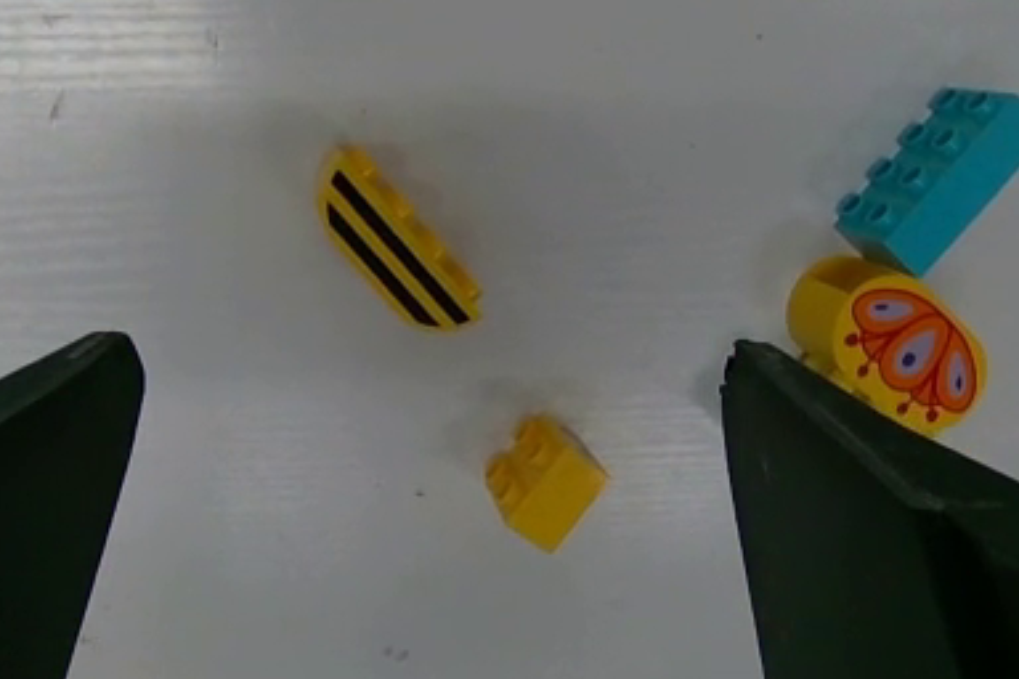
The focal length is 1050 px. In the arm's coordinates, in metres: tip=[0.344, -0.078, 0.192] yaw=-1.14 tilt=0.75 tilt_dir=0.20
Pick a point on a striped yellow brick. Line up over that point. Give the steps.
Striped yellow brick: at (399, 242)
Where the gripper would land: (330, 222)
Offset right in the picture ≈ 0.020 m
Offset up in the picture ≈ -0.007 m
Picture right, in the arm's axes = (cos(yaw), sin(yaw)) = (cos(-1.14), sin(-1.14)) = (0.418, -0.909)
Picture up, in the arm's axes = (-sin(yaw), cos(yaw)) = (0.909, 0.418)
Move = offset right × picture right + offset up × picture up = 0.020 × (0.418, -0.909) + (-0.007) × (0.909, 0.418) = (0.002, -0.021) m
Goal = tip + move = (0.344, -0.078) + (0.002, -0.021) = (0.346, -0.099) m
Length of the move = √(0.002² + (-0.021)²) = 0.021 m
Already lined up (within 0.02 m)? 0.021 ≥ 0.02, so no
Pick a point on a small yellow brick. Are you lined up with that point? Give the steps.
Small yellow brick: at (547, 481)
Where the gripper would land: (330, 222)
Offset right in the picture ≈ 0.066 m
Offset up in the picture ≈ -0.083 m
Picture right, in the arm's axes = (cos(yaw), sin(yaw)) = (cos(-1.14), sin(-1.14)) = (0.418, -0.909)
Picture up, in the arm's axes = (-sin(yaw), cos(yaw)) = (0.909, 0.418)
Move = offset right × picture right + offset up × picture up = 0.066 × (0.418, -0.909) + (-0.083) × (0.909, 0.418) = (-0.048, -0.095) m
Goal = tip + move = (0.344, -0.078) + (-0.048, -0.095) = (0.296, -0.173) m
Length of the move = √((-0.048)² + (-0.095)²) = 0.106 m
Lined up (within 0.02 m)? 0.106 ≥ 0.02, so no
